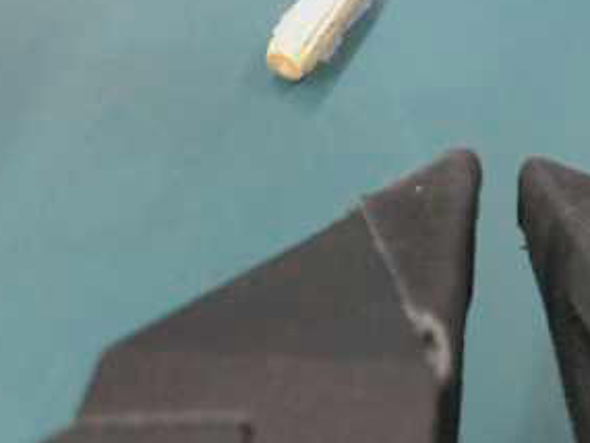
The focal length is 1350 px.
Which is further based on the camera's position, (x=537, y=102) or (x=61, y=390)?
(x=537, y=102)

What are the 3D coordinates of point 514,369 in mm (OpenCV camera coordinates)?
(33, 22, 200)

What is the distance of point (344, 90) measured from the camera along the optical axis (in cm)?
22.2

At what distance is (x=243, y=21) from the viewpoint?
8.92 inches

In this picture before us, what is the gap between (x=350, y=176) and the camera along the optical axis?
21.4 cm

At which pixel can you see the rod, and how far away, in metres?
[319,13], 0.217 metres

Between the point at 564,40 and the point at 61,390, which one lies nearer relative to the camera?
the point at 61,390

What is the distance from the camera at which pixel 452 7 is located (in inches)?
9.12

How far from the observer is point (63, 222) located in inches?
8.13

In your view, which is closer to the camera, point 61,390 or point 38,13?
point 61,390

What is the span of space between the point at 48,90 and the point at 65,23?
13 millimetres

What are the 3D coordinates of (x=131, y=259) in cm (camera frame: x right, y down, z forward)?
(-2.4, 0.6, 20.4)

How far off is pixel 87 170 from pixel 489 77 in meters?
0.07

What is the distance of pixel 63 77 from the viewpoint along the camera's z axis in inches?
8.61

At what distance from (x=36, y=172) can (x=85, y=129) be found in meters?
0.01

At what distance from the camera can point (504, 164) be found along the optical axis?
8.55 inches

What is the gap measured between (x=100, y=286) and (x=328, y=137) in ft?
0.14

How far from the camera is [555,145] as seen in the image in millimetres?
220
